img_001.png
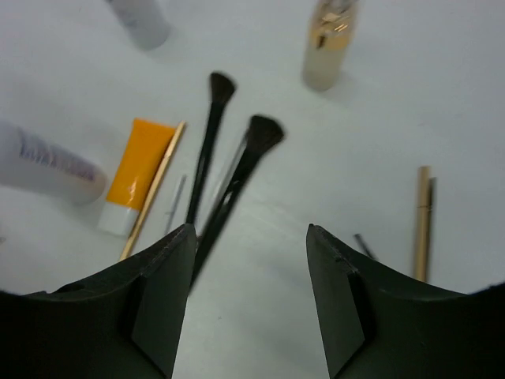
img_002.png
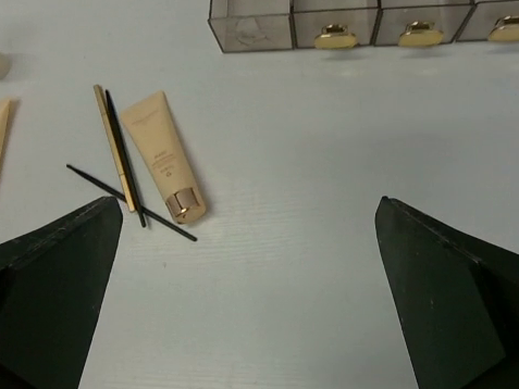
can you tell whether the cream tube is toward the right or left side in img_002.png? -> Left.
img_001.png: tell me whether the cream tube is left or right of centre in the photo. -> Left.
